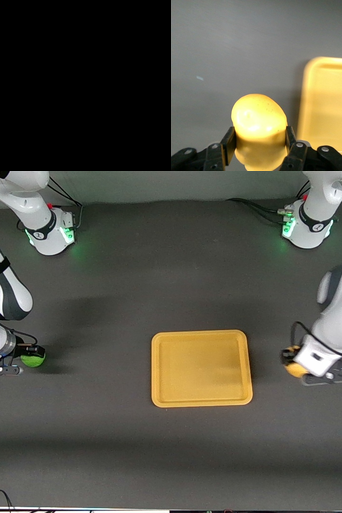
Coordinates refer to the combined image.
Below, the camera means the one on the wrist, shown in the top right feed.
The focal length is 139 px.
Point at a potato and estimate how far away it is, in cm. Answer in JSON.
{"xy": [258, 121], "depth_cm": 14.1}
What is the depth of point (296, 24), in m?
0.302
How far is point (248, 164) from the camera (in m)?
0.151
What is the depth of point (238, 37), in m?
0.306
